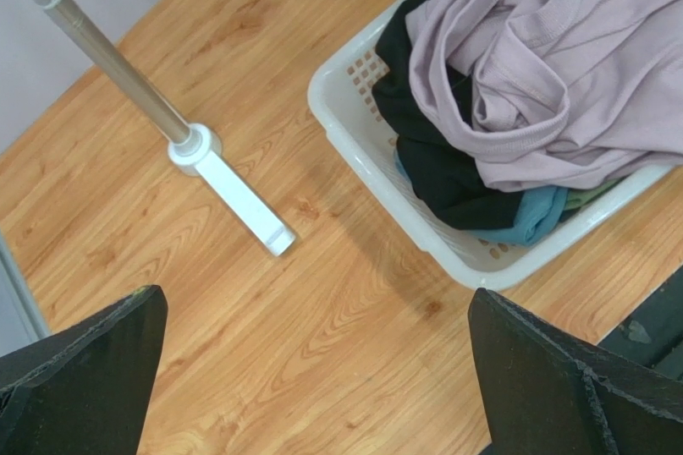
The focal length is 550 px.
From fingertips to the lilac garment at [585, 24], what's the distance?
13.7in
